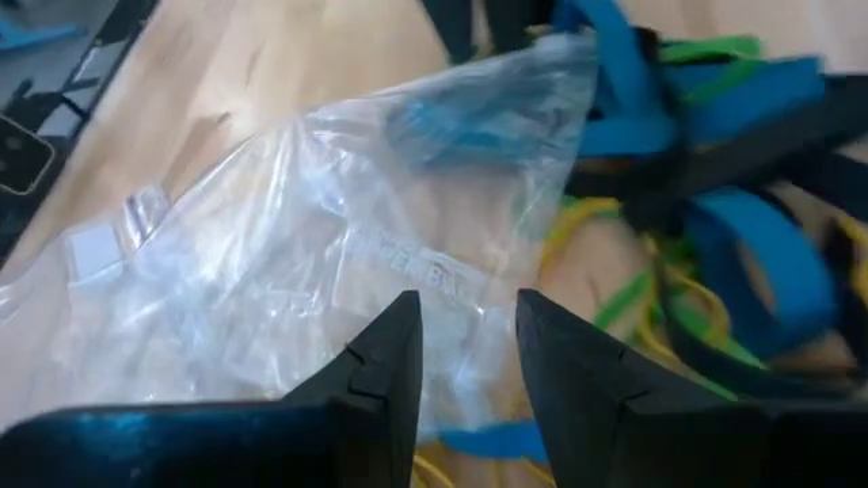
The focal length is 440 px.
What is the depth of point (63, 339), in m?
0.226
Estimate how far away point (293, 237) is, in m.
0.218
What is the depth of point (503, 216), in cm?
19.2
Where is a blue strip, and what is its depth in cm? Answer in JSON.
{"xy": [730, 216], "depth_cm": 13.5}
